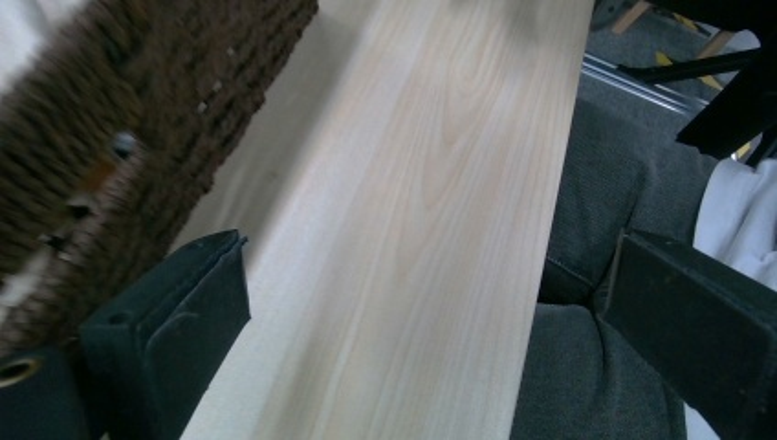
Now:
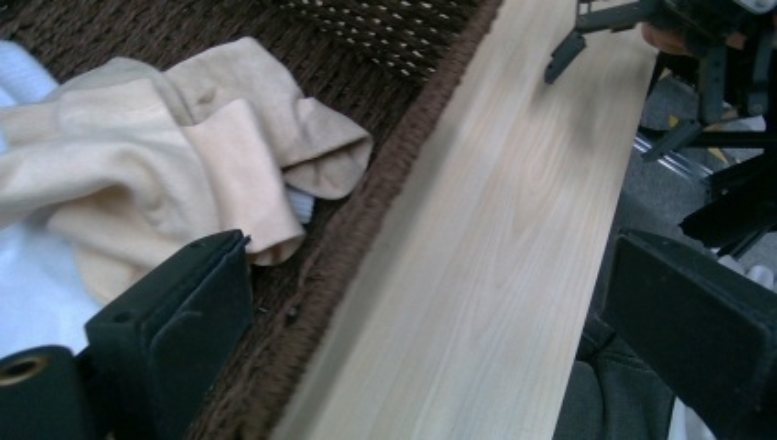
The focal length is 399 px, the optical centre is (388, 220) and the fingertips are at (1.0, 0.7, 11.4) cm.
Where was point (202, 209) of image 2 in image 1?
out of view
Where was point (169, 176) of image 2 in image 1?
out of view
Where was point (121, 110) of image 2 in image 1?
out of view
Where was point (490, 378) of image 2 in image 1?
[426, 323]
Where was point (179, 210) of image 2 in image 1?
out of view
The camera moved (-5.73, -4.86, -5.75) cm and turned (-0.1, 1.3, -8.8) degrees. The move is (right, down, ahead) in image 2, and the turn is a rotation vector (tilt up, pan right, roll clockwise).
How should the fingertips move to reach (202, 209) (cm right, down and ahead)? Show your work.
Match in image 1: out of view, so can't triangulate
Depth ~ 18.7 cm
Right of the camera = (x - centre x) * depth / focal length = (202 - 388) * 18.7 / 399 = -8.7 cm
Down from the camera = (y - centre y) * depth / focal length = (209 - 220) * 18.7 / 399 = -0.5 cm
From the fingertips = (right, down, depth) - fingertips = (-8.7, -0.5, 18.7) - (1.0, 0.7, 11.4) = (-9.7, -1.2, 7.3) cm
Between the fingers? no
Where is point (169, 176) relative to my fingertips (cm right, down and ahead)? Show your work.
Match in image 1: out of view, so can't triangulate
Depth ~ 18.9 cm
Right of the camera = (x - centre x) * depth / focal length = (169 - 388) * 18.9 / 399 = -10.4 cm
Down from the camera = (y - centre y) * depth / focal length = (176 - 220) * 18.9 / 399 = -2.1 cm
From the fingertips = (right, down, depth) - fingertips = (-10.4, -2.1, 18.9) - (1.0, 0.7, 11.4) = (-11.4, -2.8, 7.5) cm
Between the fingers? no
